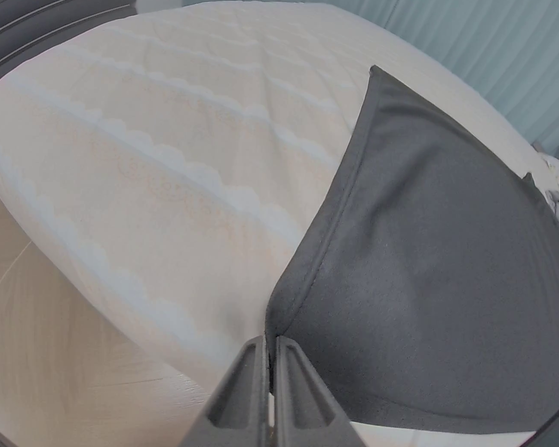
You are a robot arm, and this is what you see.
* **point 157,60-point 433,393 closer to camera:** point 433,393
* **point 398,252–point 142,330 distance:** 157 millimeters
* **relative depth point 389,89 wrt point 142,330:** 169 millimeters
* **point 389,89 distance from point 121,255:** 352 millimeters
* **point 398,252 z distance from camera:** 136 millimeters
